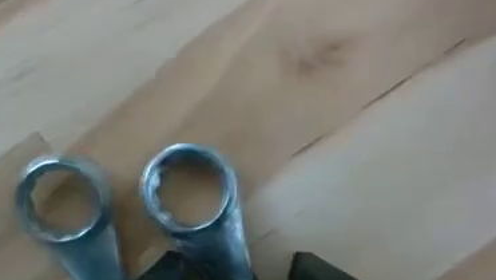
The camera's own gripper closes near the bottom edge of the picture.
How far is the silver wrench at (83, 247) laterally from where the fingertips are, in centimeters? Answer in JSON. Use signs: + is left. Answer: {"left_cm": 3.9}
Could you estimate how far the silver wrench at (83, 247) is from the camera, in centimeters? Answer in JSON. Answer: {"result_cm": 10.4}
